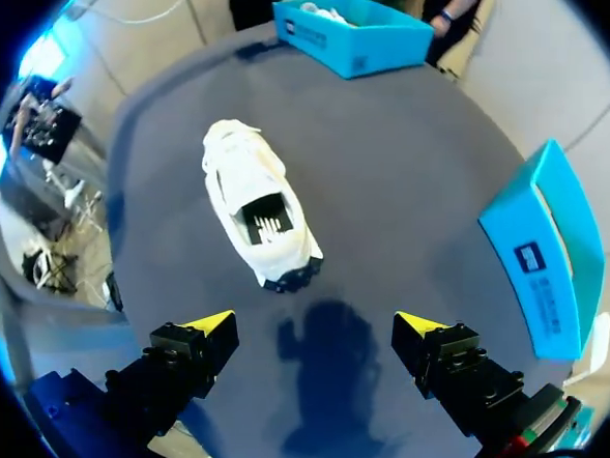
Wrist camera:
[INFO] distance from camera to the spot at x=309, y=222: 32 cm
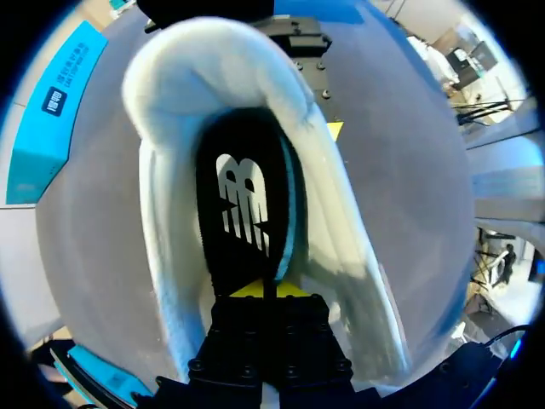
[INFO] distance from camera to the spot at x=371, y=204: 14 cm
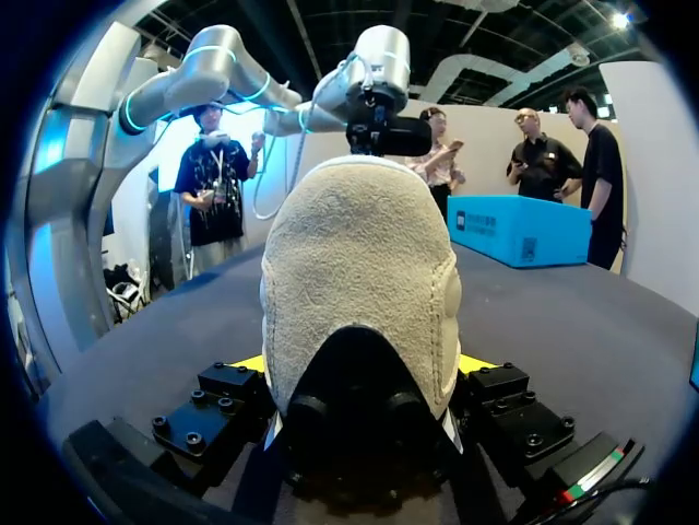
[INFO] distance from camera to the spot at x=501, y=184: 169 cm
